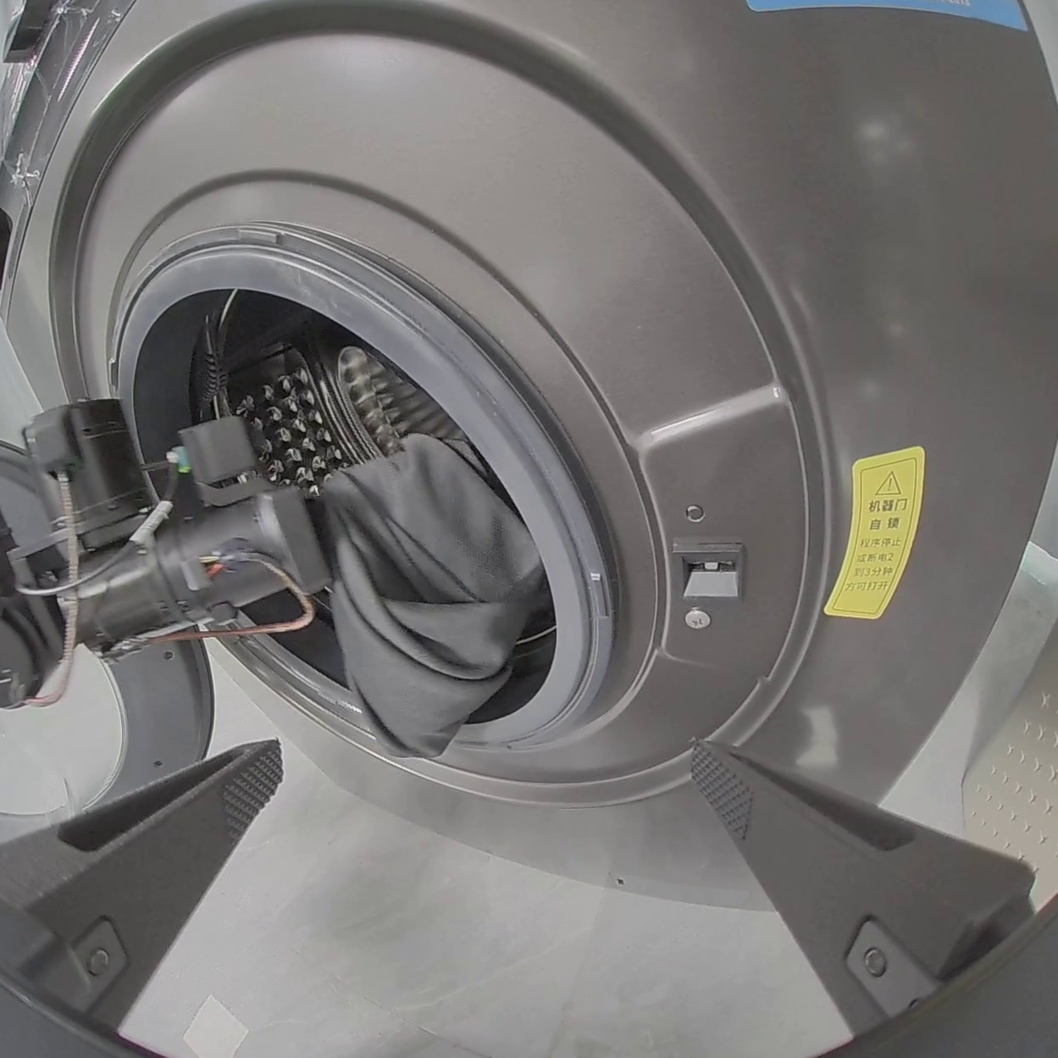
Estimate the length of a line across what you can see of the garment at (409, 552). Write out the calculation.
Physical size ~ 13.6 cm
Edge pixels: (363, 463), (486, 701)
Apparent size = sqrt((486 - 363)**2 + (701 - 463)**2) = 268 px
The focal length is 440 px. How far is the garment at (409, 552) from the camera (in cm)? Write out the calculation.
Distance = focal length * physical size / apparent size = 440 * 13.6 / 268 = 22.3 cm
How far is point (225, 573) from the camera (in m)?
0.20
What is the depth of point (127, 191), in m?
0.13
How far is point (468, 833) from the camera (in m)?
0.44
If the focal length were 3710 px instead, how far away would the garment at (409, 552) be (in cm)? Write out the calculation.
Distance = focal length * physical size / apparent size = 3710 * 13.6 / 268 = 188.3 cm
